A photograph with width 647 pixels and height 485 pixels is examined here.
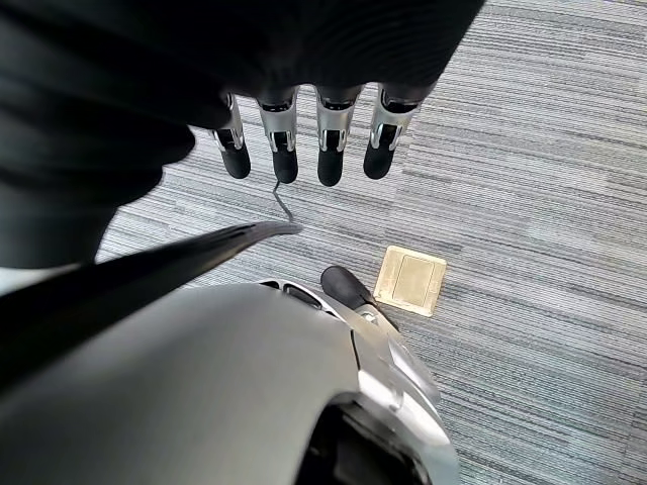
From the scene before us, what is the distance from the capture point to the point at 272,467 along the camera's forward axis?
0.084m

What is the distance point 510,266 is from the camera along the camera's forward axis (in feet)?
1.830

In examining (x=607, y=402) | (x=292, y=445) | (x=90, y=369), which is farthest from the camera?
(x=607, y=402)

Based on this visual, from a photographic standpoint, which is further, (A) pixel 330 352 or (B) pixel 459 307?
(B) pixel 459 307

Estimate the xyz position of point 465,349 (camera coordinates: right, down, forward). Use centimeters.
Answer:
(27.5, 16.1, 56.1)

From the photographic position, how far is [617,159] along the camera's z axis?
54.5cm

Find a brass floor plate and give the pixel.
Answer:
(412, 282)

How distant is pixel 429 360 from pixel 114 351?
0.589m

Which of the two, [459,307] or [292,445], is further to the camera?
[459,307]

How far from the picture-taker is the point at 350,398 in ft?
0.405

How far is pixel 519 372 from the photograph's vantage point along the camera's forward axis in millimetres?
545

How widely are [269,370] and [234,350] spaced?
1.3cm

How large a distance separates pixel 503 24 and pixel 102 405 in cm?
83.1

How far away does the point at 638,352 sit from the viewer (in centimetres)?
51.7

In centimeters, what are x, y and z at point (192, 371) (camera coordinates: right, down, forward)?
(-2.8, 2.8, 7.9)

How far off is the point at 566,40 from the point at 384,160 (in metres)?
0.695

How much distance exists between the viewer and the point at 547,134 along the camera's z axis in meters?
0.569

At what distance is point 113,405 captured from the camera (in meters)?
0.062
